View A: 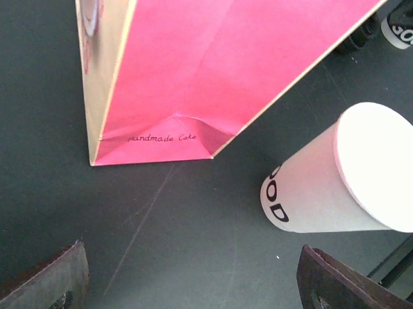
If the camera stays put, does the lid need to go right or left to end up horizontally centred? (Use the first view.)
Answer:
left
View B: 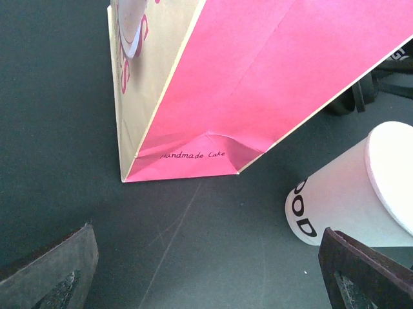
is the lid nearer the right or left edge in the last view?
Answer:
right
